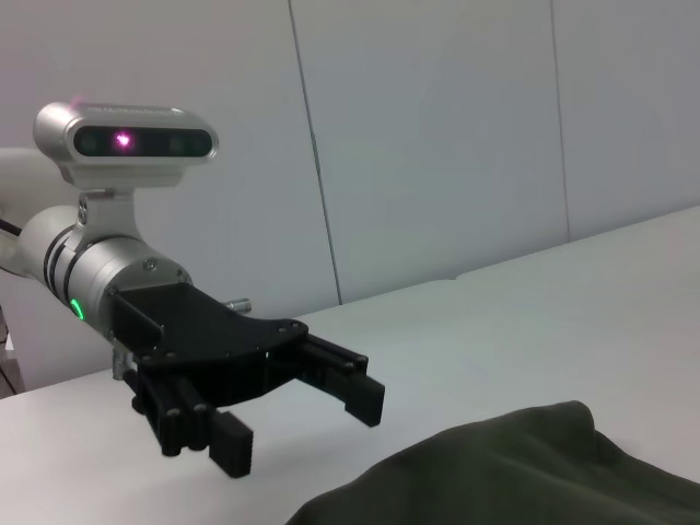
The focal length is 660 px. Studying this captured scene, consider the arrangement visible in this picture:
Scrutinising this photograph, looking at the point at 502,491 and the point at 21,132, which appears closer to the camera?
the point at 502,491

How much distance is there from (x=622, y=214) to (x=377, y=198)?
42.2 centimetres

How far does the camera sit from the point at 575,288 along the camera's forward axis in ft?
2.588

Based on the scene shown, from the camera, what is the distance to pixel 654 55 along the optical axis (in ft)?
3.332

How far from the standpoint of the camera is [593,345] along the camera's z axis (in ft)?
2.030

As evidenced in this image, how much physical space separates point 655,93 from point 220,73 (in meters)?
0.667

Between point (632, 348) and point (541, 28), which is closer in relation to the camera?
point (632, 348)

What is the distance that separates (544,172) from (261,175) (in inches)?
16.71

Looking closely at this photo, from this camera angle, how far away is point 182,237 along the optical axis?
2.648 feet

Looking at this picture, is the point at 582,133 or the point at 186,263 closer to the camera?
the point at 186,263

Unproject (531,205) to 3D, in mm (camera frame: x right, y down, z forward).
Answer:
(259, -89, 984)

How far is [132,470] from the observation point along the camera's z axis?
519 mm

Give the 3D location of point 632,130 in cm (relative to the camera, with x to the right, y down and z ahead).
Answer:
(42.4, -20.6, 102.6)

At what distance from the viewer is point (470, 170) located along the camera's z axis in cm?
93.5

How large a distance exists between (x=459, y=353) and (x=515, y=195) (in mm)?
399

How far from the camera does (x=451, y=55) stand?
89.2cm

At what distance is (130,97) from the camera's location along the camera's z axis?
756 mm

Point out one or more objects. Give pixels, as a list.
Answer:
- shirt (526, 470)
